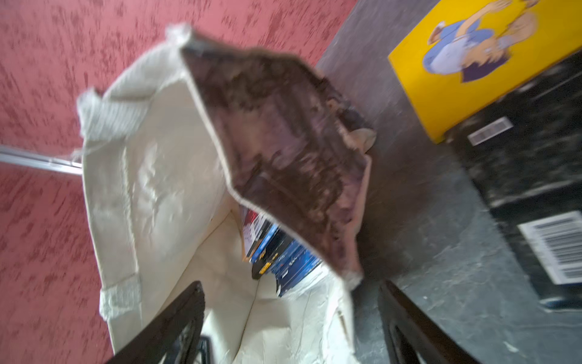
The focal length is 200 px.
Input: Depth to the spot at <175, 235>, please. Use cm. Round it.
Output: 24 centimeters.
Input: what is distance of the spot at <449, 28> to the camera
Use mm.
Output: 229 millimeters.
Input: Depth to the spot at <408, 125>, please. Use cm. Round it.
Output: 27 centimeters.
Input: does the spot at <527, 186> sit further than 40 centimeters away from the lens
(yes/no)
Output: No.
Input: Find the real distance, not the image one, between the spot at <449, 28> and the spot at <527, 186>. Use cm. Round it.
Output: 18 centimeters.
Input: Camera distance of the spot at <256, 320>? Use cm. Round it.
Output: 33 centimeters.
